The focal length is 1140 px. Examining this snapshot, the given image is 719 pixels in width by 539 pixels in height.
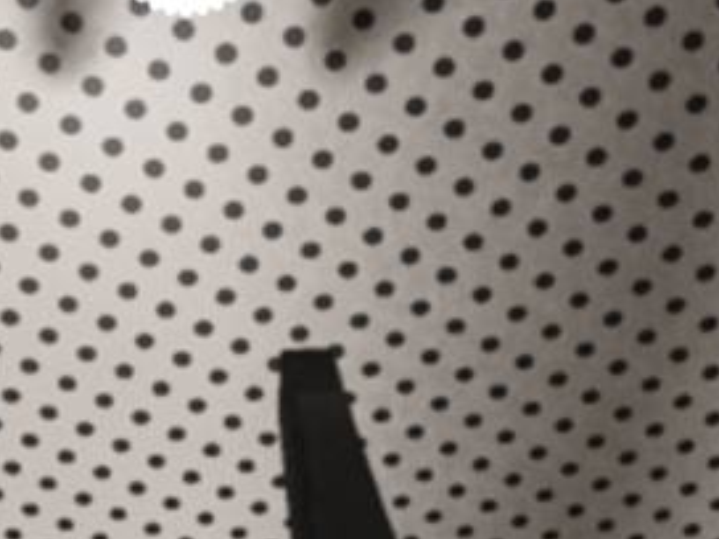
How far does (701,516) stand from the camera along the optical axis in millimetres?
279

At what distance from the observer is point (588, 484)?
0.886 feet

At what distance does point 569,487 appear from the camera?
0.270 m

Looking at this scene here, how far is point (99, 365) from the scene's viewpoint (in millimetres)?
238

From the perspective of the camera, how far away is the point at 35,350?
0.234 meters

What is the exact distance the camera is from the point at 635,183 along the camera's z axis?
0.231 metres
